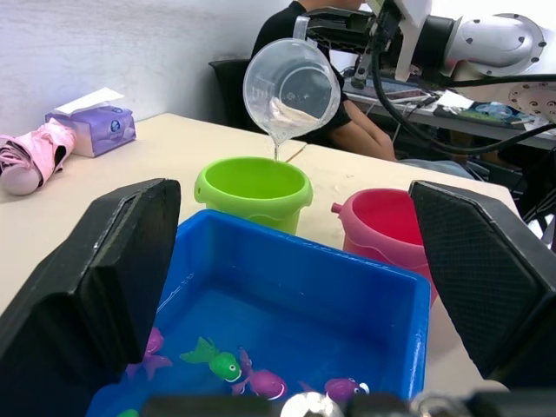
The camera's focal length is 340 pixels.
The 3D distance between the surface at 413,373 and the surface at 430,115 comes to 42.0 inches.
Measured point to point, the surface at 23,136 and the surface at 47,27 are 9.7 inches apart.
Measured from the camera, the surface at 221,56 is 39.6 inches away.
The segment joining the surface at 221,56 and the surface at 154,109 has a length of 12.1 inches.
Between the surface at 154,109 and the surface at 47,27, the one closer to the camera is the surface at 47,27.
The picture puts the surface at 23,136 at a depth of 18.5 inches.
